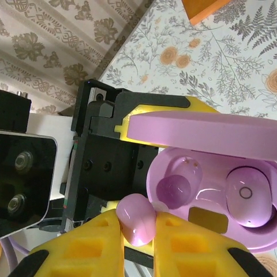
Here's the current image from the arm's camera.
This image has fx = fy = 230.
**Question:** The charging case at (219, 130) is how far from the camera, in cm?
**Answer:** The camera is 5.8 cm from the charging case at (219, 130).

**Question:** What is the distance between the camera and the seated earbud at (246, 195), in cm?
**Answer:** About 8.0 cm.

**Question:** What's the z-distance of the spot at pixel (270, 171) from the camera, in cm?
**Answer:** Depth: 8.2 cm.

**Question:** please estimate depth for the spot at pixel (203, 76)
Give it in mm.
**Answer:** Maybe 396 mm.

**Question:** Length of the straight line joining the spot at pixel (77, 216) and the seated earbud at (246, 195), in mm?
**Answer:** approx 89 mm

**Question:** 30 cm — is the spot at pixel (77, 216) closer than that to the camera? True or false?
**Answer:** True

